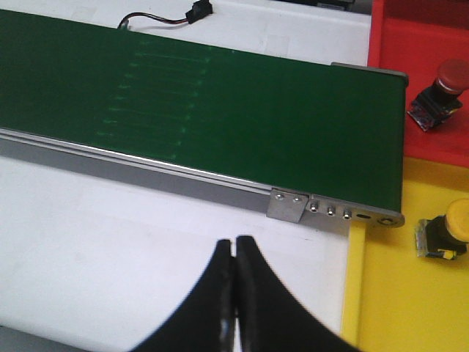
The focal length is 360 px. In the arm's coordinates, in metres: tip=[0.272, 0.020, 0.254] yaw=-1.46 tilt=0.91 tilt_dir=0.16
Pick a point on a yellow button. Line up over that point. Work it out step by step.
Yellow button: at (458, 209)
Spot straight below the gripper: (258, 342)
Gap right in the picture ≈ 0.168 m
Gap up in the picture ≈ 0.085 m
Picture right, in the arm's axes = (cos(yaw), sin(yaw)) = (cos(-1.46), sin(-1.46)) = (0.111, -0.994)
Picture up, in the arm's axes = (-sin(yaw), cos(yaw)) = (0.994, 0.111)
Move = gap right × picture right + gap up × picture up = 0.168 × (0.111, -0.994) + 0.085 × (0.994, 0.111) = (0.103, -0.158) m
Target = tip + move = (0.272, 0.020) + (0.103, -0.158) = (0.375, -0.138) m
Length of the move = √(0.103² + (-0.158)²) = 0.189 m
Lined up already (within 0.02 m)? 0.189 ≥ 0.02, so no
